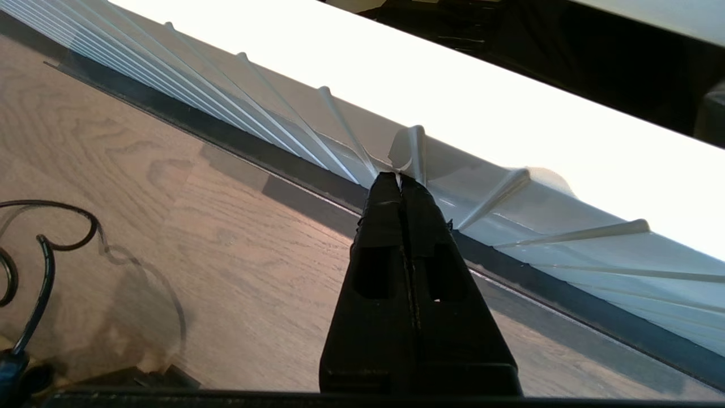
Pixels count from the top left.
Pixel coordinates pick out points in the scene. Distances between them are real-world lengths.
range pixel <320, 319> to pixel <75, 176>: 18.6 inches
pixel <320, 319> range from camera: 20.0 inches
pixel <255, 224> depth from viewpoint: 21.3 inches
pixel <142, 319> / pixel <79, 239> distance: 6.8 inches
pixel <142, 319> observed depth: 21.6 inches
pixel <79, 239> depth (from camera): 23.0 inches
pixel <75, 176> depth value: 23.5 inches
